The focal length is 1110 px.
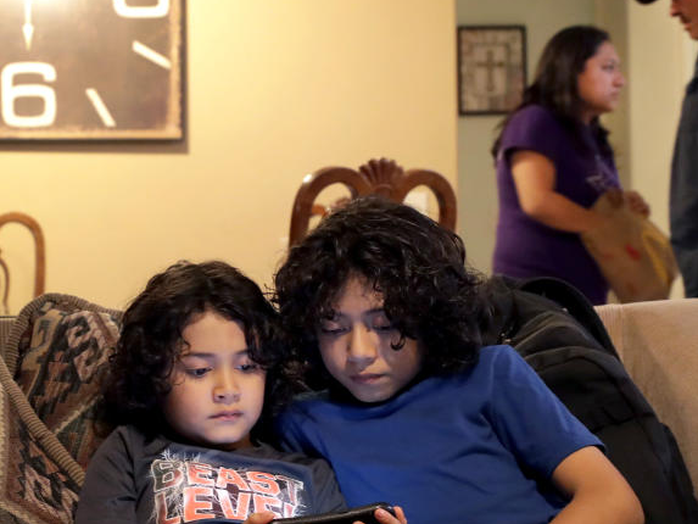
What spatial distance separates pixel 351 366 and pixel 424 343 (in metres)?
0.10

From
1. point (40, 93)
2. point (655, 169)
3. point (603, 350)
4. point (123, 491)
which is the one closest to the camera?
point (123, 491)

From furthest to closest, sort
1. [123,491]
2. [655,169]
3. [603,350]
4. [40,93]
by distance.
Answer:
[655,169], [40,93], [603,350], [123,491]

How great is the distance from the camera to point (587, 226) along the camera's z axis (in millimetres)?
2963

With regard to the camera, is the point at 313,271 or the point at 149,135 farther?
the point at 149,135

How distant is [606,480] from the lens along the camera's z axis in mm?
1269

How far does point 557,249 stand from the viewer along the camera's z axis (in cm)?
305

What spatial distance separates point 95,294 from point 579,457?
2928 millimetres

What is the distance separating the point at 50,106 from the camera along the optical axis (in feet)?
12.9

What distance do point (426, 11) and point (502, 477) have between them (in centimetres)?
297

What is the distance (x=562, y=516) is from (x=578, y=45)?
1999 millimetres

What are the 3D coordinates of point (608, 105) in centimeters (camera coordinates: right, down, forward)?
(72, -43, 306)

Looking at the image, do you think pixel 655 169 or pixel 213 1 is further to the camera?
pixel 655 169

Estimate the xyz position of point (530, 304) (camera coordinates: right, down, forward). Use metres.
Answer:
(0.28, 0.06, 1.69)

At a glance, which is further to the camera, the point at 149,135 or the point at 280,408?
the point at 149,135

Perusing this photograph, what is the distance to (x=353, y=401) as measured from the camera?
1.45 meters

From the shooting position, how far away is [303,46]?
4.02m

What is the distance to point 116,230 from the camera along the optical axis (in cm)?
397

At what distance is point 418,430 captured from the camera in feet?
4.47

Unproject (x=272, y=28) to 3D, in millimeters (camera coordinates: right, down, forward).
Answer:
(-275, -836, 4011)

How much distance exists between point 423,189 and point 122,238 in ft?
3.56

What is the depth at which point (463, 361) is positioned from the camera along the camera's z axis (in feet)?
4.57

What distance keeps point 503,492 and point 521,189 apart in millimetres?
1805
